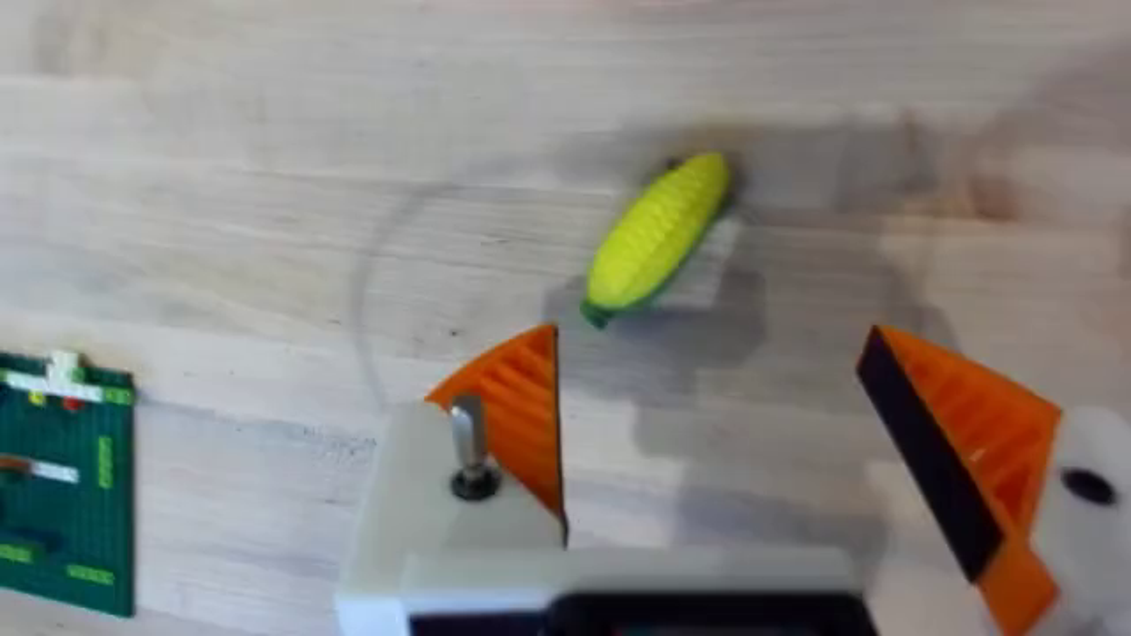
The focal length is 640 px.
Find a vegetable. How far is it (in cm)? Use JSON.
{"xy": [658, 234], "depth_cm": 27.6}
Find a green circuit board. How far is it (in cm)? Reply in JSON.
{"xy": [62, 477], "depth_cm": 39.5}
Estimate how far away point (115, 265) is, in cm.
37.3
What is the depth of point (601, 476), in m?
0.328
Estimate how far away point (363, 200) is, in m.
0.334
